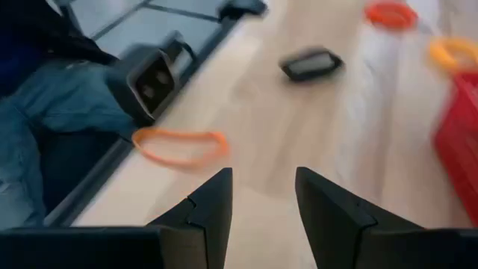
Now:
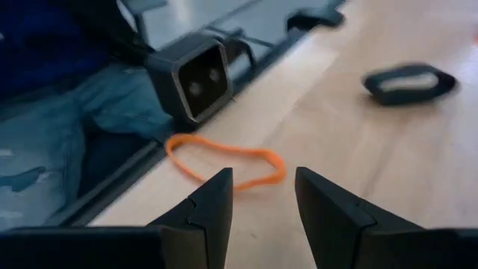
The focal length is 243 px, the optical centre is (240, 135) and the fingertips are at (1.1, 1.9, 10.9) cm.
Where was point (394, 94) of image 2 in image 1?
[303, 74]
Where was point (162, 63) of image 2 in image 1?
[118, 76]
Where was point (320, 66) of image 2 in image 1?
[249, 54]
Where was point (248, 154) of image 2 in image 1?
[200, 137]
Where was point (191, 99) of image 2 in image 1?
[147, 101]
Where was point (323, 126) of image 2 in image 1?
[253, 106]
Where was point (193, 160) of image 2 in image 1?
[157, 148]
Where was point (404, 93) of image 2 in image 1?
[310, 72]
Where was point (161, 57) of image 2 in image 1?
[116, 71]
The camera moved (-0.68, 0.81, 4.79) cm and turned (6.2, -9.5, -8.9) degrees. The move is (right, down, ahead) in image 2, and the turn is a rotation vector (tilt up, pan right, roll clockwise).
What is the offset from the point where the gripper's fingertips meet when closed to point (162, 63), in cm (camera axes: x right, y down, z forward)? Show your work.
Match in image 1: (118, 76)
Lens distortion: small
With the camera's turn undone = (118, 76) rotated by (-6.2, 9.5, 8.9) degrees = (174, 92)
Shift in y = 92 - 63 = 29 px
Pixels from centre = 92 - 135 = -43 px
Depth = (focal length × move down - pixels from centre × move ahead) / shift = (243 × 0.81 - (-43) × 4.79) / 29 = (196.83 - (-205.97)) / 29 = 402.8 / 29 = 13.9 cm
Right of the camera = (x - centre x) × depth / focal length = (162 - 240) × 13.9 / 243 = -4.5 cm
Down from the camera = (y - centre y) × depth / focal length = (63 - 135) × 13.9 / 243 = -4.1 cm
Offset = (right, down, depth) - fingertips = (-4.5, -4.1, 13.9) - (1.1, 1.9, 10.9) = (-5.6, -6.0, 3.0) cm
Between the fingers? no
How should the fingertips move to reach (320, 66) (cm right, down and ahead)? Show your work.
Match in image 1: (249, 54)
Lens distortion: small
With the camera's turn undone = (249, 54) rotated by (-6.2, 9.5, 8.9) degrees = (299, 86)
Shift in x = 299 - 320 = -21 px
Pixels from centre = 299 - 240 = 59 px
Depth = (focal length × move right - pixels from centre × move ahead) / shift = (243 × (-0.68) - 59 × 4.79) / (-21) = (-165.24 - 282.61) / (-21) = -447.85 / (-21) = 21.3 cm
Right of the camera = (x - centre x) × depth / focal length = (320 - 240) × 21.3 / 243 = 7.0 cm
Down from the camera = (y - centre y) × depth / focal length = (66 - 135) × 21.3 / 243 = -6.0 cm
Offset = (right, down, depth) - fingertips = (7.0, -6.0, 21.3) - (1.1, 1.9, 10.9) = (5.9, -7.9, 10.4) cm
Between the fingers? no
